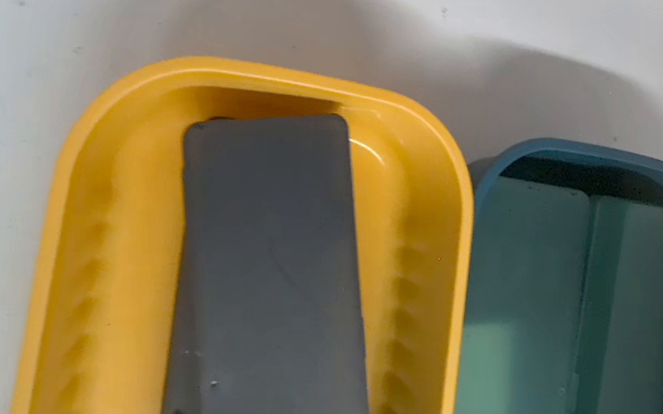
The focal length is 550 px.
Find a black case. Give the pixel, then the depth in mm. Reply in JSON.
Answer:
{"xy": [276, 329], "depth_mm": 238}

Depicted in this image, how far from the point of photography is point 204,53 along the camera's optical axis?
0.280 m

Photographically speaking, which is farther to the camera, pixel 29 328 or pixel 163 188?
pixel 163 188

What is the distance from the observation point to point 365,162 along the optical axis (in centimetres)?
29.6

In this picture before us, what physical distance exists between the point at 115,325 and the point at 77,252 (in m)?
0.056

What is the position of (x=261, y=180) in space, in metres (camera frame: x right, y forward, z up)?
(-0.026, 0.232, 0.011)

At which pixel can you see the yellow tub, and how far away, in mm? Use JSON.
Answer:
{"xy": [73, 245], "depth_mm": 230}

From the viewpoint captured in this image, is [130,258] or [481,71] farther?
[481,71]

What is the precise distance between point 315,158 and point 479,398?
0.137 meters

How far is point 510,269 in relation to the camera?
27.0 centimetres

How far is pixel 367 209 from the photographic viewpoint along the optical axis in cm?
30.0

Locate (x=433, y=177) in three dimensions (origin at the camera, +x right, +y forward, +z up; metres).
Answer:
(0.051, 0.262, 0.014)

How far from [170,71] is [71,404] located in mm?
140

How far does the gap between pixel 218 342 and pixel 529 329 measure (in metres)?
0.148

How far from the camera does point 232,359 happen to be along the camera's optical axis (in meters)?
0.236

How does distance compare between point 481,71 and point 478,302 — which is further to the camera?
point 481,71

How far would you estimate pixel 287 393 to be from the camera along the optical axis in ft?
0.790

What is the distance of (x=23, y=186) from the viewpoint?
0.883 ft

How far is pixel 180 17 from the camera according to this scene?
0.908 ft
